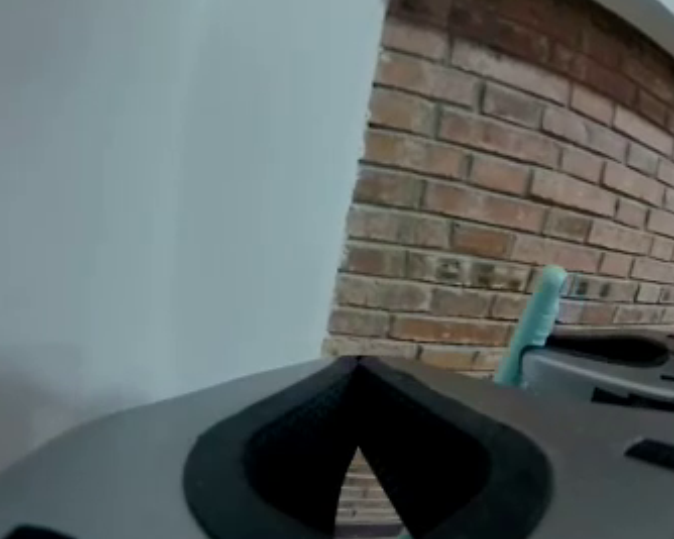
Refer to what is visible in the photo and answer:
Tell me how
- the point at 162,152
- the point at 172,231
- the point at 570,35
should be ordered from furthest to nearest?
1. the point at 570,35
2. the point at 172,231
3. the point at 162,152

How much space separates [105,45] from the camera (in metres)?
0.123

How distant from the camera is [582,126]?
0.406 meters

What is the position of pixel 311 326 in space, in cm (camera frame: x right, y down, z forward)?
(-2.5, 5.7, 30.7)

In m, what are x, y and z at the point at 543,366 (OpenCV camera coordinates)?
(0.127, 0.065, 0.169)

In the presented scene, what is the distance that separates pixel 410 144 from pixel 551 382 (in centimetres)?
36.2

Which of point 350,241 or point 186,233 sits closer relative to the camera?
point 186,233

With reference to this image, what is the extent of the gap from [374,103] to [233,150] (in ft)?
0.831

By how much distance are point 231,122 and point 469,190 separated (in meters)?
0.373

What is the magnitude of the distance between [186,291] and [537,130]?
556 mm

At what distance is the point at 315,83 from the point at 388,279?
34.6 cm

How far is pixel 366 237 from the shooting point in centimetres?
47.1

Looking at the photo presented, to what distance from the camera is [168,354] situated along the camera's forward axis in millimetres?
288

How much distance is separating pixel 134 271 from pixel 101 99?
129 mm

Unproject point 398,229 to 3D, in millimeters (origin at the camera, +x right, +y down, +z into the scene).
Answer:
(96, -62, 467)

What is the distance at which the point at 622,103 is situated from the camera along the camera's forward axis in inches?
15.23

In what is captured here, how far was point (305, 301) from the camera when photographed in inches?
11.60

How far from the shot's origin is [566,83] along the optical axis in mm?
377

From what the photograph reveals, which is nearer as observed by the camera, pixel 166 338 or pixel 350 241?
pixel 166 338

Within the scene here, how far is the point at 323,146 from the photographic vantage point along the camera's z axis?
23.9 cm

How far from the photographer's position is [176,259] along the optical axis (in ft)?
0.897

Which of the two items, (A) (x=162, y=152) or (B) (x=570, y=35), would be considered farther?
(B) (x=570, y=35)

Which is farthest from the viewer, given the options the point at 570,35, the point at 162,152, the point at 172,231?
the point at 570,35
